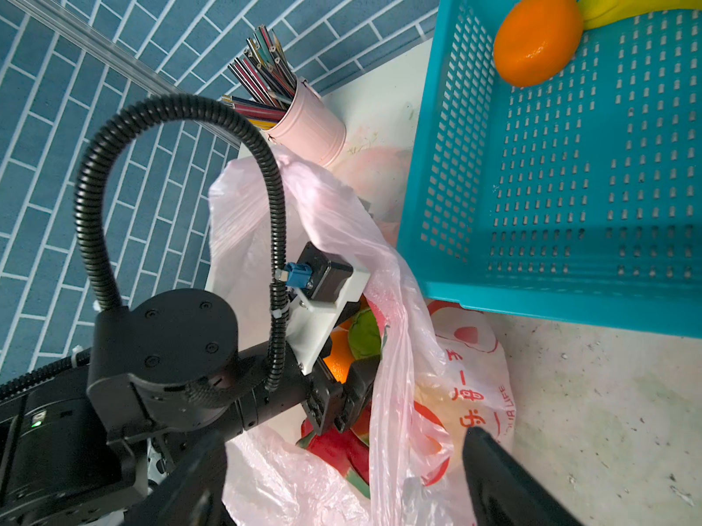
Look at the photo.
<question>Along the viewing direction, how far away is the spot at pixel <579, 413> (centimeters)? Format: JSON</question>
<answer>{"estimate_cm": 24.3}</answer>
<question>Which of the spot at pixel <350, 57> or the spot at pixel <198, 131> is the shorter distance from the camera? Format: JSON</question>
<answer>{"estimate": "spot at pixel <350, 57>"}</answer>
<question>Does the spot at pixel <363, 101> appear closer to the camera than the spot at pixel <496, 360> in this picture? Format: JSON</question>
<answer>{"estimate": false}</answer>
<question>So how far away from us is the spot at pixel <310, 381> in this picture (centimeters)? Format: JSON</question>
<answer>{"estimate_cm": 23.6}</answer>
<question>Need depth of the spot at pixel <113, 345> from the camera. I need it in centimeters. Format: JSON</question>
<answer>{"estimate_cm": 13.3}</answer>
